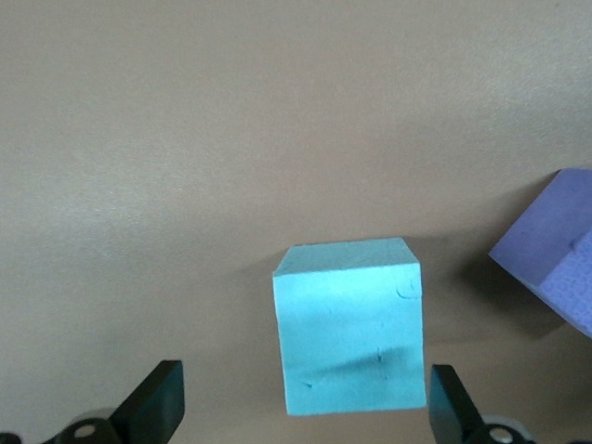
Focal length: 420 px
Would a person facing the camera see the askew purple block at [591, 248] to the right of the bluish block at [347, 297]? no
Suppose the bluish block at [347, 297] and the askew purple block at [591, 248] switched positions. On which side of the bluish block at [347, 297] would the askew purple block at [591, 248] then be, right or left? left
